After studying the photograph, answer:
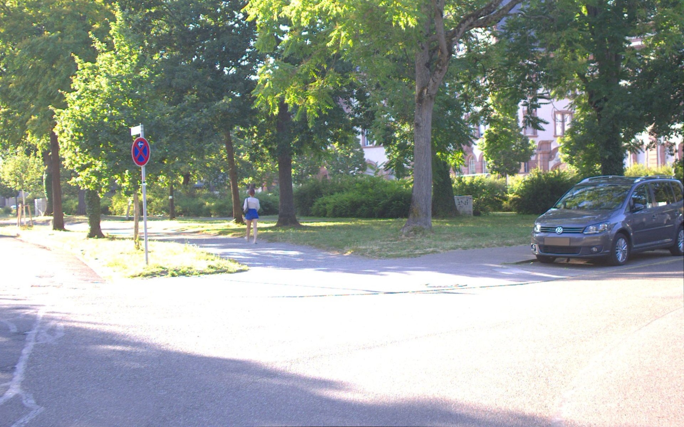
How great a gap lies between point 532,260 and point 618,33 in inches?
915

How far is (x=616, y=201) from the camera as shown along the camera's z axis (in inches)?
994

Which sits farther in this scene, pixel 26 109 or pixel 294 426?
pixel 26 109

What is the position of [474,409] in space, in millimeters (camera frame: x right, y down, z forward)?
(922, 1361, 8341)

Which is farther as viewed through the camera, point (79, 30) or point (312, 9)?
point (79, 30)

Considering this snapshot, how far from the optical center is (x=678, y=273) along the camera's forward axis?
66.3ft

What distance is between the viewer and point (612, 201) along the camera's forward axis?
25101mm

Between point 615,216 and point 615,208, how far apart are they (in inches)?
17.7

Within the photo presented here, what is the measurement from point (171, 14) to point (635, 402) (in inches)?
1753

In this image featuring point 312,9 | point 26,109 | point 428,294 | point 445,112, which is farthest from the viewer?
point 26,109

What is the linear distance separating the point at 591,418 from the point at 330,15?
20746 millimetres

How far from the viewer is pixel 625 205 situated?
23.4 metres

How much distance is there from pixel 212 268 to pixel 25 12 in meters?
25.3

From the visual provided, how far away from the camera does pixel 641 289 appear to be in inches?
684

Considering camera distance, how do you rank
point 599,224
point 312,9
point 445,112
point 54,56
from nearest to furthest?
point 599,224
point 312,9
point 445,112
point 54,56

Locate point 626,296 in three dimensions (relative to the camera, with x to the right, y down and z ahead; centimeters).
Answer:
(381, 115, 1622)

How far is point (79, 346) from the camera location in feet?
39.3

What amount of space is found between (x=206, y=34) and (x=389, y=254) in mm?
19712

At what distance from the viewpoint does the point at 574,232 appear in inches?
901

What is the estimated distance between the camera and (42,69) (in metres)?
43.0

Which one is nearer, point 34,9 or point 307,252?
point 307,252

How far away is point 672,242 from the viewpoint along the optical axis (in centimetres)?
2408

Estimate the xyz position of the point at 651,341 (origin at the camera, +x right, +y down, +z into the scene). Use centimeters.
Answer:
(297, 126, 1165)
